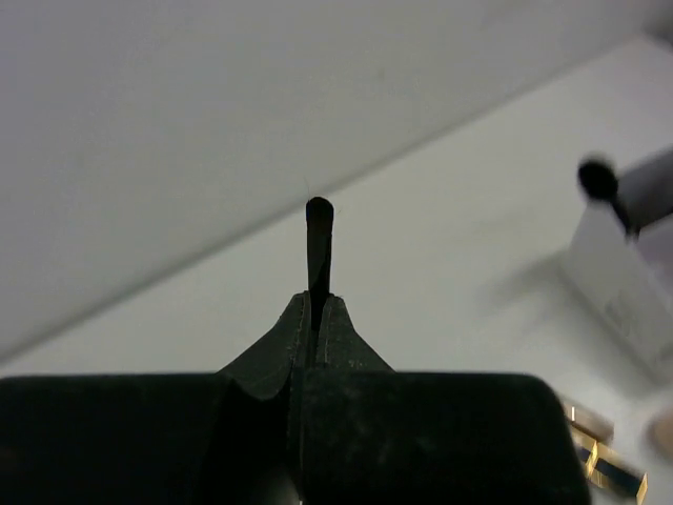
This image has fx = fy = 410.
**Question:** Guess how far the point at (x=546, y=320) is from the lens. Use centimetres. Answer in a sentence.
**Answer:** From the lens, the point at (x=546, y=320) is about 41.2 centimetres away.

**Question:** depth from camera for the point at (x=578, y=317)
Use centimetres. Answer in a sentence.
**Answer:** The camera is separated from the point at (x=578, y=317) by 40.8 centimetres.

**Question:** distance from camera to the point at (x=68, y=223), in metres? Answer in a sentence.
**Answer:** Relative to the camera, the point at (x=68, y=223) sits at a depth of 0.420 metres.

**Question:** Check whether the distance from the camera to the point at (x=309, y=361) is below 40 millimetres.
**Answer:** Nope

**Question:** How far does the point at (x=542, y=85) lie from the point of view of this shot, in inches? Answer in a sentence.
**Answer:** The depth of the point at (x=542, y=85) is 23.0 inches.

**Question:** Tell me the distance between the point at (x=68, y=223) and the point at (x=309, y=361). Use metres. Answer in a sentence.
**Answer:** The segment joining the point at (x=68, y=223) and the point at (x=309, y=361) has a length of 0.433 metres.

